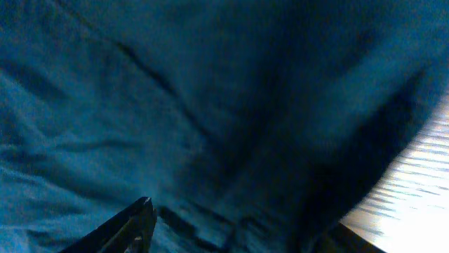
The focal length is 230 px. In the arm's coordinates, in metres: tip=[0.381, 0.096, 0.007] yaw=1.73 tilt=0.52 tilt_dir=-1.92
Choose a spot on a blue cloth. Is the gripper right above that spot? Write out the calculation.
Blue cloth: at (237, 109)
Where the gripper would land: (229, 201)
Error right in the picture ≈ 0.002 m
Error up in the picture ≈ 0.041 m
Picture right, in the arm's axes = (cos(yaw), sin(yaw)) = (cos(1.73), sin(1.73)) = (-0.159, 0.987)
Picture up, in the arm's axes = (-sin(yaw), cos(yaw)) = (-0.987, -0.159)
Move = error right · picture right + error up · picture up = 0.002 · (-0.159, 0.987) + 0.041 · (-0.987, -0.159) = (-0.041, -0.005) m
Goal = tip + move = (0.381, 0.096) + (-0.041, -0.005) = (0.340, 0.091) m
Length of the move = √((-0.041)² + (-0.005)²) = 0.041 m
Lined up (within 0.02 m)? 0.041 ≥ 0.02, so no
